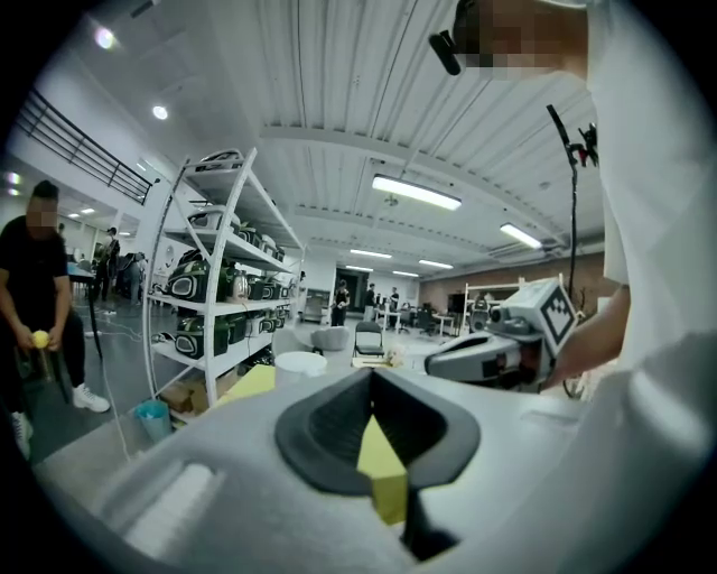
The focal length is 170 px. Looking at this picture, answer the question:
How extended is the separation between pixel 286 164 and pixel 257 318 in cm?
215.4

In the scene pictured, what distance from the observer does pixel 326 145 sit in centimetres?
147.1

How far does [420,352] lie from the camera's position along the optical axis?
2.449 m

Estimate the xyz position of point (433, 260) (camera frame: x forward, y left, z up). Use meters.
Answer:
(4.876, -1.996, 0.690)

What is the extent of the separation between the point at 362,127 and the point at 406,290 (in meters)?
4.825

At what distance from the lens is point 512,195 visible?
1857mm

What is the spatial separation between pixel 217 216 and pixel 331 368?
253.3 cm

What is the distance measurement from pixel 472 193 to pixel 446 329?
4.400 m

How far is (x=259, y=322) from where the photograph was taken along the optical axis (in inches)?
61.53

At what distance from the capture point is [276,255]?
6.177 feet

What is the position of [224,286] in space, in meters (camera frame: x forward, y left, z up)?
(0.970, 0.989, -0.021)

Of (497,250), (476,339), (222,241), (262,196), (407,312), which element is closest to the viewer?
(476,339)

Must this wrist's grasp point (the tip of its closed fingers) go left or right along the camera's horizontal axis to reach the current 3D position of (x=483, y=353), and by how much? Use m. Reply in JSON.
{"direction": "right", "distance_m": 0.109}

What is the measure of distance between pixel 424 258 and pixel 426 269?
1.585ft

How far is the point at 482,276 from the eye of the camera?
4.469 m

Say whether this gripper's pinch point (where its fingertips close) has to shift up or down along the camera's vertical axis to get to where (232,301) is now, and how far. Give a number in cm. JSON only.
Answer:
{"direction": "down", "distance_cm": 6.9}

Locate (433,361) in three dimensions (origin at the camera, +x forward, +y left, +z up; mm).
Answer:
(165, -71, -84)

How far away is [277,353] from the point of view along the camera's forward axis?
50.60 inches

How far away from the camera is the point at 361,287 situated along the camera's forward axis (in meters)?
5.346

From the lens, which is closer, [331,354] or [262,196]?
[262,196]

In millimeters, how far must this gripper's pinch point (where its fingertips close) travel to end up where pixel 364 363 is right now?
770

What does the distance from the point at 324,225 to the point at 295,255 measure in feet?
6.883

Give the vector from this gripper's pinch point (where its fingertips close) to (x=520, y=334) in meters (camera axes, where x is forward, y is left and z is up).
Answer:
(0.031, -0.158, -0.002)

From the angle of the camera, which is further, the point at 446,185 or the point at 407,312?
the point at 407,312

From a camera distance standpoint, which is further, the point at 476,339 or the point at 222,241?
the point at 222,241

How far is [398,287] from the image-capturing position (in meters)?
5.603

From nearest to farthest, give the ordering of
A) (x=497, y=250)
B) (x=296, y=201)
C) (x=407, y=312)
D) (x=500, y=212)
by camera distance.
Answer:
(x=500, y=212) → (x=296, y=201) → (x=497, y=250) → (x=407, y=312)
